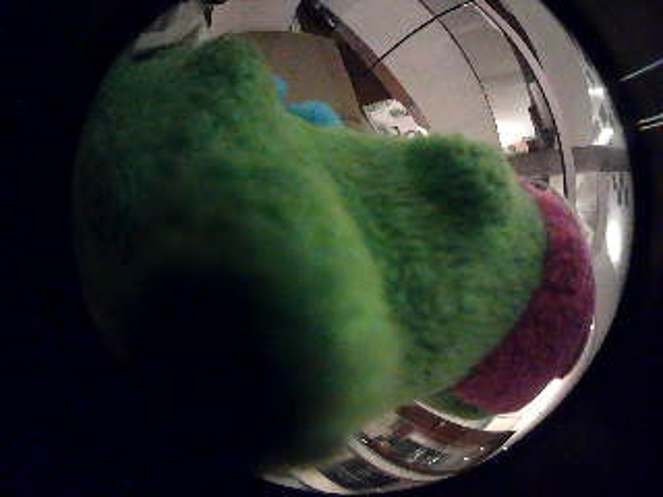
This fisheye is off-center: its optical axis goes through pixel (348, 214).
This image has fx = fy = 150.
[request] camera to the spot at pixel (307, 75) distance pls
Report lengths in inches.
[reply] about 18.8 inches
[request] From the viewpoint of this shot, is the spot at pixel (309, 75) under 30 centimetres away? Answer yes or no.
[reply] no
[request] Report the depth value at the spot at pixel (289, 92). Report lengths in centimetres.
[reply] about 44.6 centimetres
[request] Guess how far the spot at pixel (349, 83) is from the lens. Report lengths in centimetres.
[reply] about 57.8 centimetres
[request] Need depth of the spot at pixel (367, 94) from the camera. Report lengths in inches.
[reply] about 120.0 inches
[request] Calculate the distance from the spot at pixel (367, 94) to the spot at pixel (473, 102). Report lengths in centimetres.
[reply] about 231.4 centimetres
